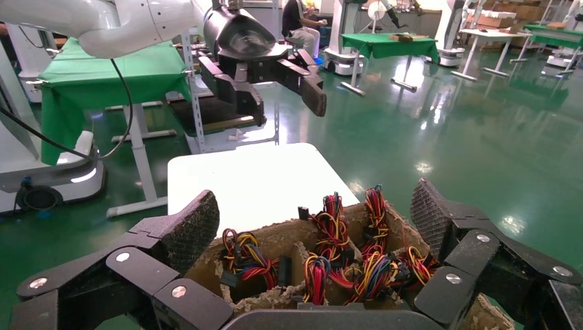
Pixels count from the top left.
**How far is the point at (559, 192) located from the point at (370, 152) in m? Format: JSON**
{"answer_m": 1.26}

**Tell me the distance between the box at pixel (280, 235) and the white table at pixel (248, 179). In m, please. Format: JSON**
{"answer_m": 0.52}

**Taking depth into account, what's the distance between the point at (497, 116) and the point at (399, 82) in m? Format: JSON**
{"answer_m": 1.17}

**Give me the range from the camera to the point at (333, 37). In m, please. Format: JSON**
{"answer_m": 3.84}

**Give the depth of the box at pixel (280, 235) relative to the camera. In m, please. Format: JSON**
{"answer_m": 0.46}

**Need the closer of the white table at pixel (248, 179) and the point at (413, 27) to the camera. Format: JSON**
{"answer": "white table at pixel (248, 179)"}

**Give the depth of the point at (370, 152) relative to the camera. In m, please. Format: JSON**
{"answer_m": 2.39}

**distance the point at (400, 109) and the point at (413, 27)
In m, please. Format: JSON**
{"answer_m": 2.18}

